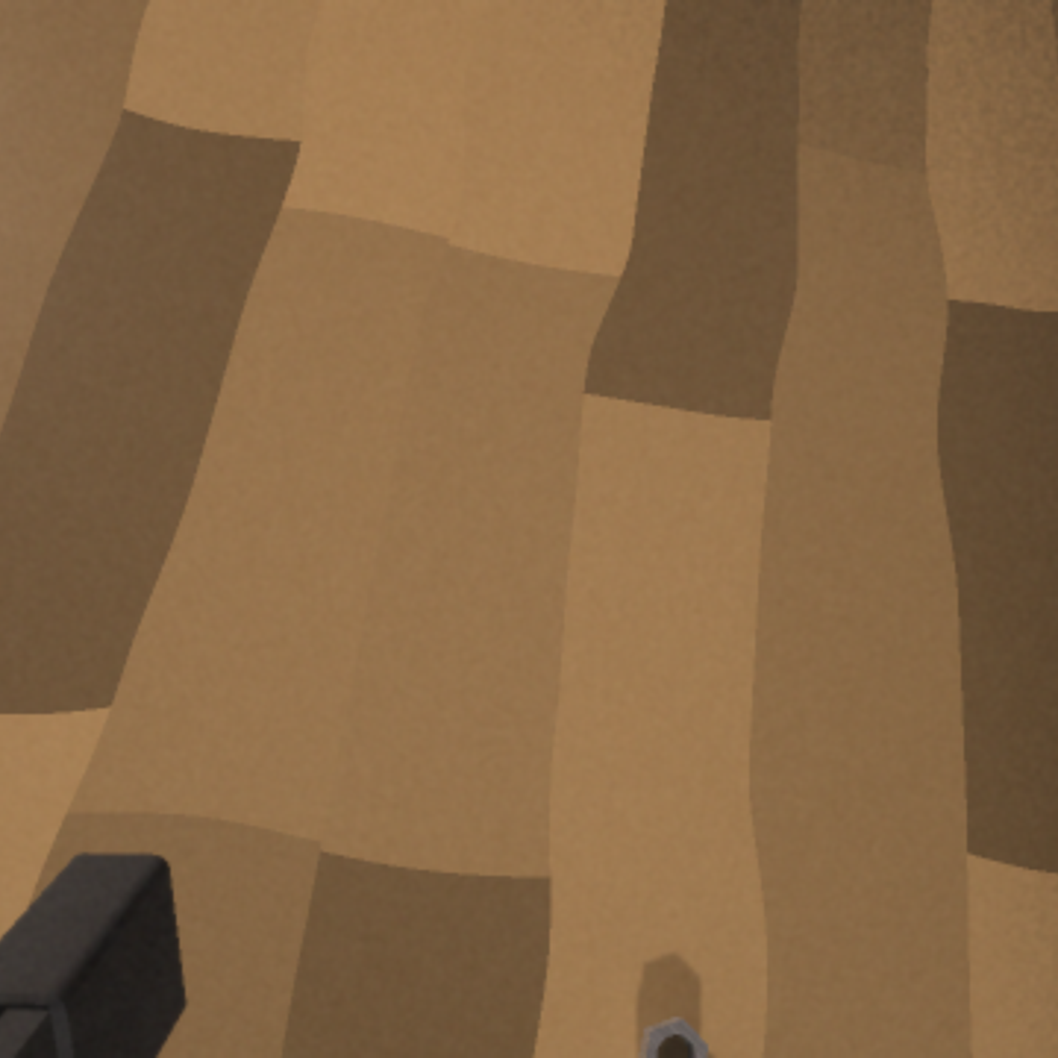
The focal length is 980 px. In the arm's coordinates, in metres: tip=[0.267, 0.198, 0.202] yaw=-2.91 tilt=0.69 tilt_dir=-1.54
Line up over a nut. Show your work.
Nut: at (668, 1030)
Spot straight below the gripper: (553, 934)
Offset right in the image: about 0.024 m
Offset up in the image: about -0.018 m
Image right, in the arm's axes = (cos(yaw), sin(yaw)) = (cos(-2.91), sin(-2.91)) = (-0.973, -0.230)
Image up, in the arm's axes = (-sin(yaw), cos(yaw)) = (0.230, -0.973)
Move = offset right * image right + offset up * image up = 0.024 * (-0.973, -0.230) + (-0.018) * (0.230, -0.973) = (-0.027, 0.012) m
New position = tip + move = (0.267, 0.198) + (-0.027, 0.012) = (0.240, 0.210) m
Distance to move = sqrt((-0.027)^2 + 0.012^2) = 0.030 m
Lined up before the move (within 0.02 m)? 0.030 >= 0.02, so no
